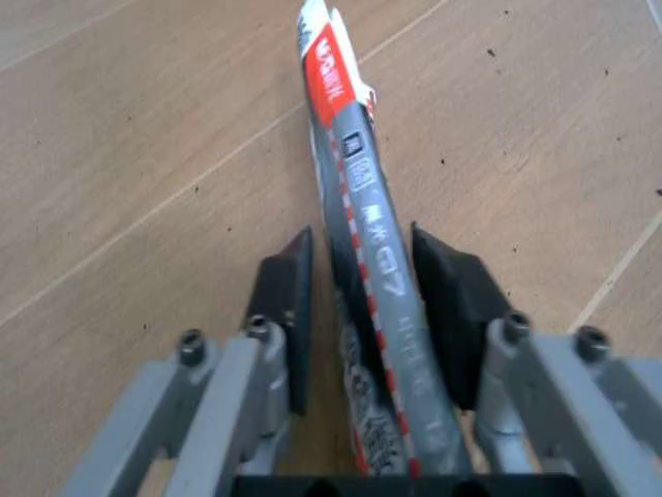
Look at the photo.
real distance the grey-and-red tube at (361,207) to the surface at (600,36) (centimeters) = 19.4
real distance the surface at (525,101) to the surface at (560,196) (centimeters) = 4.9
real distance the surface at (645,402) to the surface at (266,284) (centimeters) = 9.4
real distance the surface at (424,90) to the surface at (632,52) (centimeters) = 12.5
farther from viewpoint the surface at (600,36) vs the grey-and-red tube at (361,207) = surface at (600,36)
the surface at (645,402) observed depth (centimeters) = 6.8
